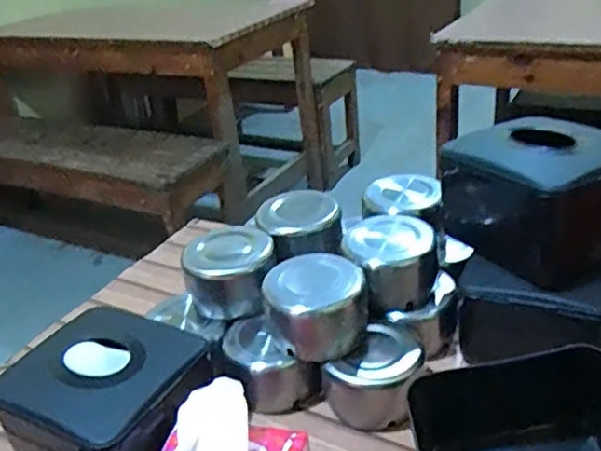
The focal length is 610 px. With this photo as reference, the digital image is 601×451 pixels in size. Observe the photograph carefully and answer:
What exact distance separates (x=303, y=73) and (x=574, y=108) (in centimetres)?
93.1

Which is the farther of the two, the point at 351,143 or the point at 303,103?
the point at 351,143

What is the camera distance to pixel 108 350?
0.440 metres

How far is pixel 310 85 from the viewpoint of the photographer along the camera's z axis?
2.284 metres

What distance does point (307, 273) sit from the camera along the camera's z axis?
485 mm

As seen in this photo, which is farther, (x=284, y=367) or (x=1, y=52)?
(x=1, y=52)

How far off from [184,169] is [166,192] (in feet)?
0.261

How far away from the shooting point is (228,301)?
0.532 metres

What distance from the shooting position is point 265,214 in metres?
0.598

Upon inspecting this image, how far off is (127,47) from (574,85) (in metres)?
1.222

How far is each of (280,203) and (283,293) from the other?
15.3 cm

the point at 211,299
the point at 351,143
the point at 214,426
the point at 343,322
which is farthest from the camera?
the point at 351,143

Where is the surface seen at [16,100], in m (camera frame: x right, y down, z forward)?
(-1.182, -0.521, 2.552)

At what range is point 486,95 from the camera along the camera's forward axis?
152.4cm

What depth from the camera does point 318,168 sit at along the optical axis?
2.360 m

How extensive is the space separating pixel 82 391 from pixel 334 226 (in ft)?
0.881

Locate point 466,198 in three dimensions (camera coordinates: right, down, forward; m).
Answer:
(0.152, -0.024, 0.562)

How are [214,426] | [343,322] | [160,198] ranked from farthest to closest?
[160,198]
[343,322]
[214,426]

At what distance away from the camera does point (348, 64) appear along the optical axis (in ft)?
7.765

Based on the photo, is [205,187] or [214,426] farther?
[205,187]

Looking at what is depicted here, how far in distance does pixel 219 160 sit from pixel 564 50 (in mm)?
920

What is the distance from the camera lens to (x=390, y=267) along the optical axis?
0.512m

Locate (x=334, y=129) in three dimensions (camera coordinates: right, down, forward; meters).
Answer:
(0.133, -0.378, 2.426)
